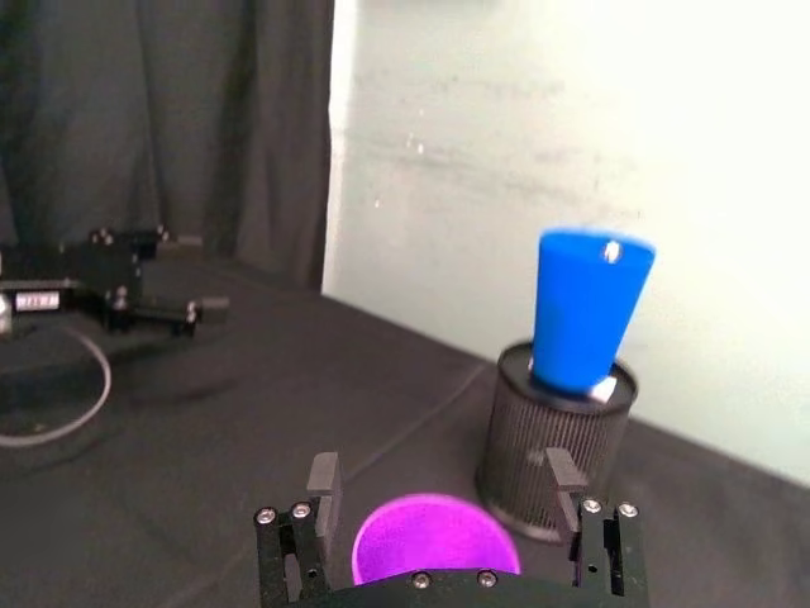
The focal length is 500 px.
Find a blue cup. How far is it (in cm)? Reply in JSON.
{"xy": [591, 278], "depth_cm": 25.1}
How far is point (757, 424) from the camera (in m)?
0.667
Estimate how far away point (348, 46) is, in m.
0.910
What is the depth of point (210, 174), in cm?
84.7
